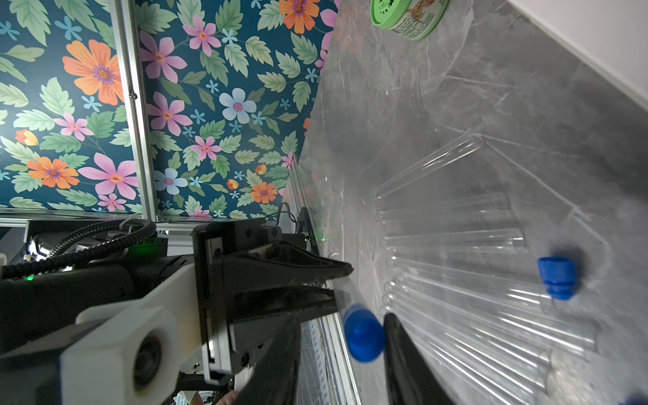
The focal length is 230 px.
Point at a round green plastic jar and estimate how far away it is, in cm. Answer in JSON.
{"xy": [410, 17], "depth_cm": 22.1}
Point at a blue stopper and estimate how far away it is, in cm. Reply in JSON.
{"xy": [559, 276], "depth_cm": 12.8}
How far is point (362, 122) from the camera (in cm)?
35.1
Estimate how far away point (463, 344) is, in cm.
18.2
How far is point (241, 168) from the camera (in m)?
0.721
